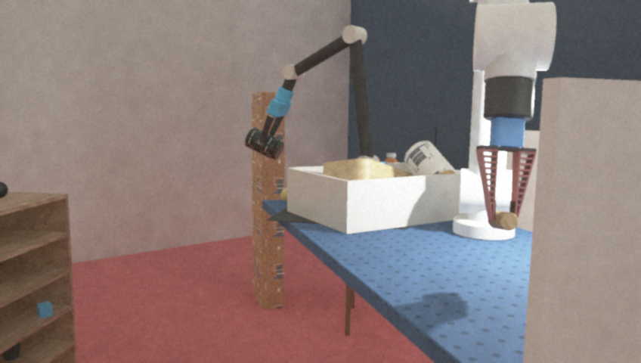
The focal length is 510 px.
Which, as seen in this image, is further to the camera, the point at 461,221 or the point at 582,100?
the point at 461,221

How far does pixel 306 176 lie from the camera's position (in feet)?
4.294

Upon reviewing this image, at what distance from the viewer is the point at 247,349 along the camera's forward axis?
2.509 meters

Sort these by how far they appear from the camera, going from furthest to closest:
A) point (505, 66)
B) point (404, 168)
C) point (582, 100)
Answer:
1. point (404, 168)
2. point (505, 66)
3. point (582, 100)

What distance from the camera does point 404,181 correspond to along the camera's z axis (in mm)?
1228

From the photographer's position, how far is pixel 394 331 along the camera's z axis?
8.969ft

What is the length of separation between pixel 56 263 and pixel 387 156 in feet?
4.801

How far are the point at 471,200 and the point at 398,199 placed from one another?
0.173 m

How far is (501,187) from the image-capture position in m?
1.115

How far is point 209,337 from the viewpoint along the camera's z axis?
2.628 meters

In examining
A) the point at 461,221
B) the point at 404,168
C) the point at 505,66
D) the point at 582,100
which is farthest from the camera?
the point at 404,168

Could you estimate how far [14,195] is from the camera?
6.727 feet

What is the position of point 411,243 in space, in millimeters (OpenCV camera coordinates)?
(194, 131, 1092)

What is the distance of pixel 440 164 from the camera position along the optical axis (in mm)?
1324

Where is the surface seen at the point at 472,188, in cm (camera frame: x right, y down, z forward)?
(33.4, 1.6, 112.9)

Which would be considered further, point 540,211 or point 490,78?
point 490,78

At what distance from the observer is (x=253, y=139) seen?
78.58 inches

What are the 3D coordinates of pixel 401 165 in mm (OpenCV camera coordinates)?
(250, -48, 1592)

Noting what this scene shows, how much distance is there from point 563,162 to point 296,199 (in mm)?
984

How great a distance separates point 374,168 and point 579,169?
860 mm

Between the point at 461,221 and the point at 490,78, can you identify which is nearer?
the point at 490,78

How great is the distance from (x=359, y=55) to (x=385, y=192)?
2.158 ft

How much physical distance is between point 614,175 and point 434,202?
2.795 feet
